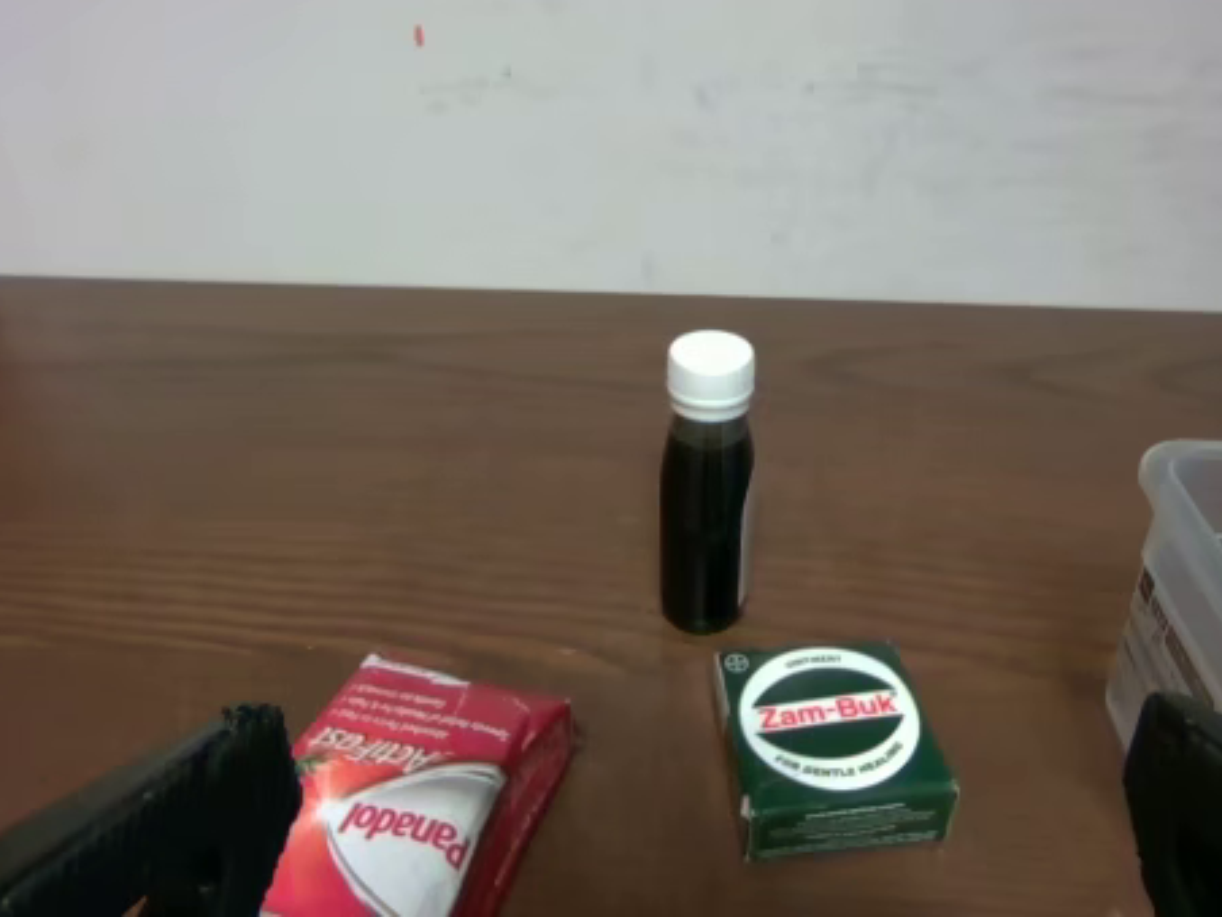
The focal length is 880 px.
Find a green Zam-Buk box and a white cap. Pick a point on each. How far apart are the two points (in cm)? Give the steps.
Green Zam-Buk box: at (842, 772), depth ≈ 26.0 cm
White cap: at (712, 358), depth ≈ 29.1 cm
Gap across the image ≈ 13.1 cm
Depth gap = 29.1 − 26.0 = 3.1 cm
Total distance = √(gap across the image² + depth gap²) = √(13.1² + 3.1²) = 13.5 cm
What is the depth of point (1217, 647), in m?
0.23
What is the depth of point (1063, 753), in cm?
29.8
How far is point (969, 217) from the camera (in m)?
0.58
